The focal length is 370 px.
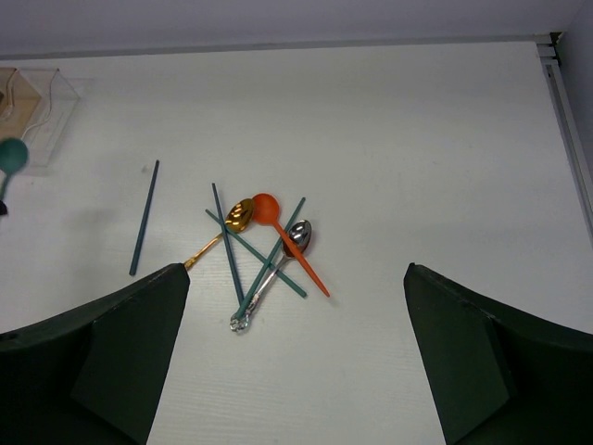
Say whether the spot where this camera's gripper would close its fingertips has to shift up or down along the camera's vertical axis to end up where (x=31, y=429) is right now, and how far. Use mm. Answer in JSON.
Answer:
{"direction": "down", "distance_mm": 18}

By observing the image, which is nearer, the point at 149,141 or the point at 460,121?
the point at 460,121

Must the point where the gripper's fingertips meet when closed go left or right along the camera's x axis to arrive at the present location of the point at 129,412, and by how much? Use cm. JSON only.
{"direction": "left", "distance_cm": 4.5}

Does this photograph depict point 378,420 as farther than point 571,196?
No

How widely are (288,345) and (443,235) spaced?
0.786 feet

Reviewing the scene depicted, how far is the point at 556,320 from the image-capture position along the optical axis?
41.3 cm

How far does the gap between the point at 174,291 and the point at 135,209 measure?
1.463ft

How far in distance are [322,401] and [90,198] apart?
0.44 meters

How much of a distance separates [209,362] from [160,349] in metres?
0.34

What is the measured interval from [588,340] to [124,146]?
637mm

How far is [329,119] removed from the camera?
56.9cm

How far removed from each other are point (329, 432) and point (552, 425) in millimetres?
378

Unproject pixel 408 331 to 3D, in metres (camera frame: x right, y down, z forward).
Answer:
(0.134, 0.129, 0.425)

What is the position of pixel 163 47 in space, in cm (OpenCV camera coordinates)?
(-25.0, -33.3, 69.5)

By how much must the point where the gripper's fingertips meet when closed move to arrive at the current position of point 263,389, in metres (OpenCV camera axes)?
(-0.034, 0.172, 0.266)

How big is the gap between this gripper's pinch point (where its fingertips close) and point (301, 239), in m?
0.31

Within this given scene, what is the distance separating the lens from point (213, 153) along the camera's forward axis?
0.56 m

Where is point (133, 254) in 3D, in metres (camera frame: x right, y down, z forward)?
(-0.222, 0.046, 0.507)

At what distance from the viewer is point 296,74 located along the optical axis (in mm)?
617

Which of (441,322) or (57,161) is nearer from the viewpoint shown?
(441,322)

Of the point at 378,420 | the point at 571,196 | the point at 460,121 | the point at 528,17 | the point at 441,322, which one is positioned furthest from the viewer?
the point at 528,17

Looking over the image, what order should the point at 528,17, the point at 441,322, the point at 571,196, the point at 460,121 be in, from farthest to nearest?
the point at 528,17
the point at 460,121
the point at 571,196
the point at 441,322

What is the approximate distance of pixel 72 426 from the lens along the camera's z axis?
7.7 centimetres

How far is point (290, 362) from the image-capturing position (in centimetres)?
42.5

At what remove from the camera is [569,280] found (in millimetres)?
429

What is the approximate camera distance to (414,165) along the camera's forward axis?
517mm

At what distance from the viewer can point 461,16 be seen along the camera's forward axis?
0.59 meters
